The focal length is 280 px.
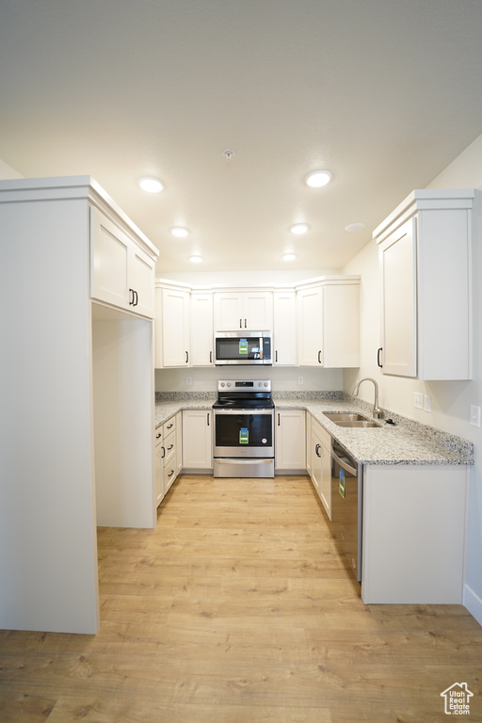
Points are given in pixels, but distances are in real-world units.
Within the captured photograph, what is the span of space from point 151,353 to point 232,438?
1.60 m

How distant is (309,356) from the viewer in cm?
351

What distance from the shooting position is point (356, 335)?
131 inches

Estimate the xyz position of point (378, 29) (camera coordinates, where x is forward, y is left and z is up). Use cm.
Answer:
(103, -51, 122)

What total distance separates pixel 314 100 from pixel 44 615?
2928 millimetres

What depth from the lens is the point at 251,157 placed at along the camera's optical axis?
166 cm

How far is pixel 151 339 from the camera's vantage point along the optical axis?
2.33 metres

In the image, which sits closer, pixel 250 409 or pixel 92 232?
pixel 92 232

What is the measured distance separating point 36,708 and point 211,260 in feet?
11.9

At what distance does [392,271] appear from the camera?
188 cm

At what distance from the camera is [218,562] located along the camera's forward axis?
2.00 meters

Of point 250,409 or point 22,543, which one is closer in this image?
point 22,543

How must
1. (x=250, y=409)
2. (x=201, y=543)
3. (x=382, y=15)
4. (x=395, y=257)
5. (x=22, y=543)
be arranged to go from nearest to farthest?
(x=382, y=15) < (x=22, y=543) < (x=395, y=257) < (x=201, y=543) < (x=250, y=409)

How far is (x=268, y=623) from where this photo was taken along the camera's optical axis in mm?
1527

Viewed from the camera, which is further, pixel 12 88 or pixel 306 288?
pixel 306 288

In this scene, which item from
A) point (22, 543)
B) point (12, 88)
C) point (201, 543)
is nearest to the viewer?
point (12, 88)

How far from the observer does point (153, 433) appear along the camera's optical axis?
2383 millimetres

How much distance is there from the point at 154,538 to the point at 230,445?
1327 mm

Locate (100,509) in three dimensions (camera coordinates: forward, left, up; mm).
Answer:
(2451, 1239, -1305)

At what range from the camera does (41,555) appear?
1.46m

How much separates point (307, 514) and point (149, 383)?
6.17ft

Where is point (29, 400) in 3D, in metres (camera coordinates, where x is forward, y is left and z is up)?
(1.43, 1.09, -0.20)

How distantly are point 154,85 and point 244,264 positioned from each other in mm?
2441
